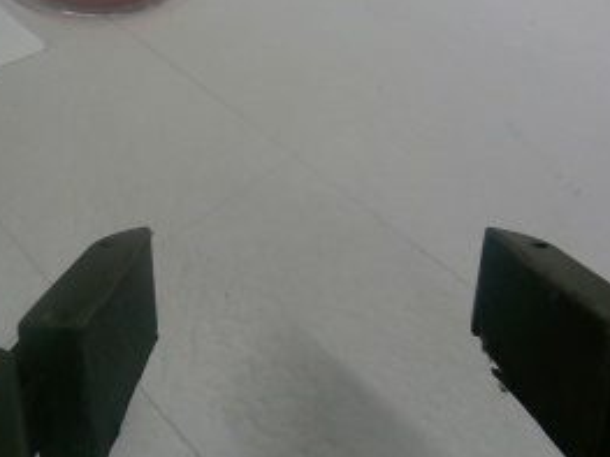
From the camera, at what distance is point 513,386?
0.09 m

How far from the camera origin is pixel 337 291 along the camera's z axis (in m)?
0.15

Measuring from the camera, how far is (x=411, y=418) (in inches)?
5.10

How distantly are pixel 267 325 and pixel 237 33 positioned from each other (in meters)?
0.14

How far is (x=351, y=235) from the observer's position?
16.4 cm

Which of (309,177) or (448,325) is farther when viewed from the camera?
(309,177)

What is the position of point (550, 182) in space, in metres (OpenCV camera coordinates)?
(0.093, -0.018, 0.198)

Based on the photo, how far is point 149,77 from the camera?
0.20 meters

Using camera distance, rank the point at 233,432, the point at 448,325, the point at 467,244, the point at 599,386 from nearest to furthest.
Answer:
the point at 599,386 < the point at 233,432 < the point at 448,325 < the point at 467,244

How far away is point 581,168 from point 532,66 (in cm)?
6.9

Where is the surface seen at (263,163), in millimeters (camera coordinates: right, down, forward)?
(-15, -23, 177)

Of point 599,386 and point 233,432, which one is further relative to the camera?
point 233,432

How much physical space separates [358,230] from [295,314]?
0.04 meters

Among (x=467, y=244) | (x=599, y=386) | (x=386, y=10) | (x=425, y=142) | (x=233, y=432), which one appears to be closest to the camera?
(x=599, y=386)

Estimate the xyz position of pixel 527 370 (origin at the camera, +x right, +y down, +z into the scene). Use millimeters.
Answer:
(37, 24, 86)

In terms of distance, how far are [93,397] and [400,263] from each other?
0.370ft

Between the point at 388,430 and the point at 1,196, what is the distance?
0.432 feet

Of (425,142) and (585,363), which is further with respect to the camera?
(425,142)

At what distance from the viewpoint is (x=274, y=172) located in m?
0.18

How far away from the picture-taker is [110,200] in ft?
0.51

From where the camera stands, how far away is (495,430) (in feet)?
0.43

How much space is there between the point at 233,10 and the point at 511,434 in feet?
0.68

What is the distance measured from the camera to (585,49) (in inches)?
10.52
